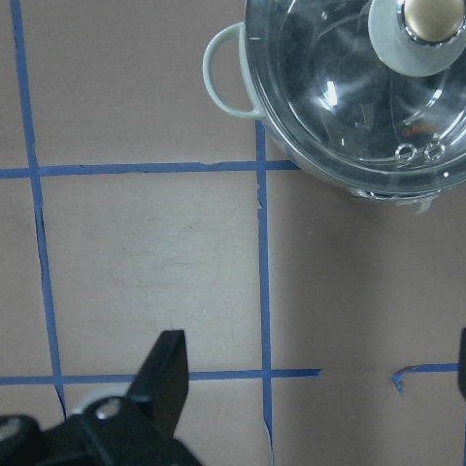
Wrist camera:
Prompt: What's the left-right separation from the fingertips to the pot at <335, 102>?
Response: 2.4 centimetres to the right

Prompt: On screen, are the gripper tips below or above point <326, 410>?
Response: above

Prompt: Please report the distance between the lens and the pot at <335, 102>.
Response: 41.3 centimetres

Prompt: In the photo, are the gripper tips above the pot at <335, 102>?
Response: no

